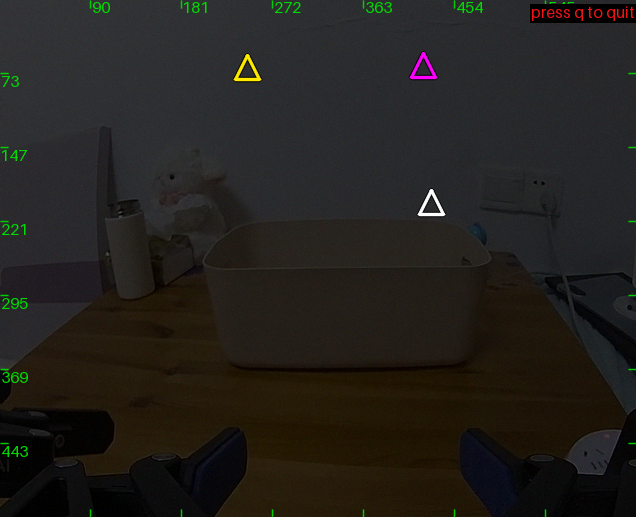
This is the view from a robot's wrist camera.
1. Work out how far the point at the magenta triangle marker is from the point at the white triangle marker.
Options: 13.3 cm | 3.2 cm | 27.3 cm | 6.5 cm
27.3 cm
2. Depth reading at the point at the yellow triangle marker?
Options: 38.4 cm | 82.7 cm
82.7 cm
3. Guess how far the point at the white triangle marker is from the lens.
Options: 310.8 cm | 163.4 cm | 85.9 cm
85.9 cm
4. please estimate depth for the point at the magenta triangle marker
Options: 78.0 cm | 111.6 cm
78.0 cm
